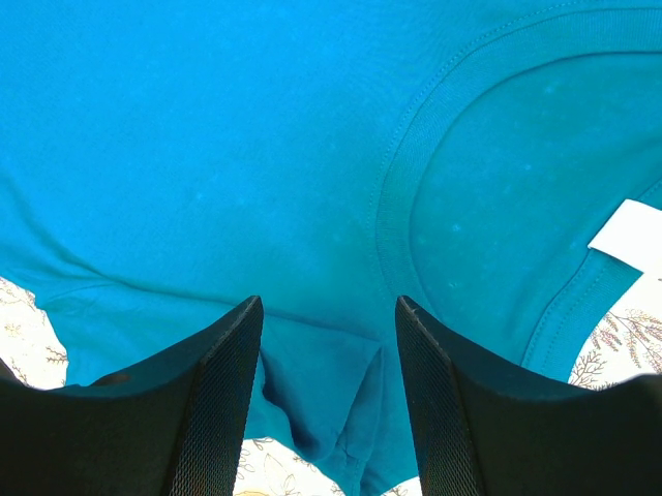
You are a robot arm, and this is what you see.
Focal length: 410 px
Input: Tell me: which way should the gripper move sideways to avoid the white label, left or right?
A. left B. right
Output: A
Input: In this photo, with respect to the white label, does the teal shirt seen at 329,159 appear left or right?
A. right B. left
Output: B
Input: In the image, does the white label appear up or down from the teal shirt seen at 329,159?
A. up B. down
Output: B
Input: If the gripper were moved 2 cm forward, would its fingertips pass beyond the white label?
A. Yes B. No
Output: B
